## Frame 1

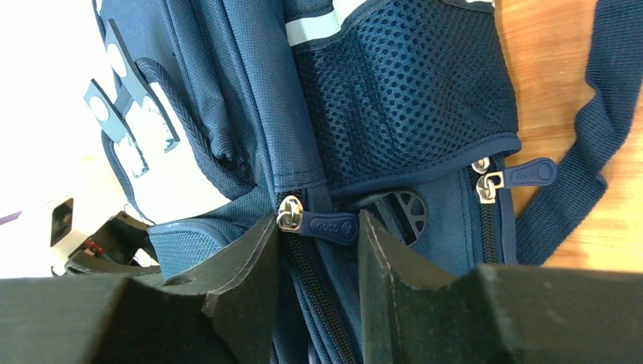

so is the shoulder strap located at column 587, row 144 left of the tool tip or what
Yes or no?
No.
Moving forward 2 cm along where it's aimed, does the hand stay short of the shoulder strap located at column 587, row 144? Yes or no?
Yes.
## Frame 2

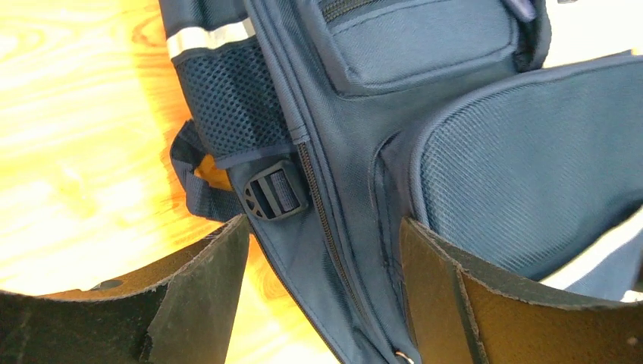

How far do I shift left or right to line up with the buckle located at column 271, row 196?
Close to 2.8 cm to the left.
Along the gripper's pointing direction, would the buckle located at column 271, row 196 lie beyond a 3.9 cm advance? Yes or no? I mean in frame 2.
No.
